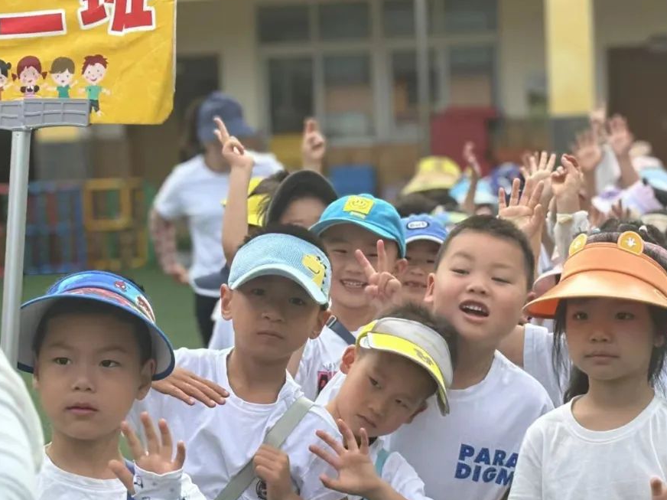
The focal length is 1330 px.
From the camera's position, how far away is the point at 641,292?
10.3 feet

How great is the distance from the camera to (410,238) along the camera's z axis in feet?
15.7

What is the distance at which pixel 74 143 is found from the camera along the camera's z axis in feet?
60.5

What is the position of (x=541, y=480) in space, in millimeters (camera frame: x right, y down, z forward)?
(499, 553, 3184)

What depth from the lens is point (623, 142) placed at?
781 centimetres

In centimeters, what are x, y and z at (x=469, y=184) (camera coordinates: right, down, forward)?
(78, -37, 765)

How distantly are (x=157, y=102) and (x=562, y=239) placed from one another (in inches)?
78.1

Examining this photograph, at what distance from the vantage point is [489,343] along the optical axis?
3.61 meters

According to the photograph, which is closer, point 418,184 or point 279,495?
point 279,495

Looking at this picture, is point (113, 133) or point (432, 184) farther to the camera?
point (113, 133)

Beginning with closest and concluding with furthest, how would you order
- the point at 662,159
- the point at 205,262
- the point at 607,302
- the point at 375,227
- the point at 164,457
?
the point at 164,457 < the point at 607,302 < the point at 375,227 < the point at 205,262 < the point at 662,159

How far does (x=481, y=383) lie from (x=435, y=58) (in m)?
16.0

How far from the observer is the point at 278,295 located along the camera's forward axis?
11.5ft

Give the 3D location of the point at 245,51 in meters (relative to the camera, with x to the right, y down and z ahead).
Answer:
(-1.29, -2.90, 19.48)

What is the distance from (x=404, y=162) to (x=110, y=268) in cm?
459

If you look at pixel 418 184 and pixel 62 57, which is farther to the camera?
pixel 418 184

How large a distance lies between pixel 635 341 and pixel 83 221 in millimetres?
14591

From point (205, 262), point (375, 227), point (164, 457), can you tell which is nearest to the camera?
point (164, 457)

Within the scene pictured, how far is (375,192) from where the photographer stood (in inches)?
745

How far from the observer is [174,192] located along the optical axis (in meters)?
8.01

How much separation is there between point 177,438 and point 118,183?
14662 millimetres

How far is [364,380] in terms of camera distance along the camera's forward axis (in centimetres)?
342

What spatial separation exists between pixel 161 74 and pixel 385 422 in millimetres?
1067
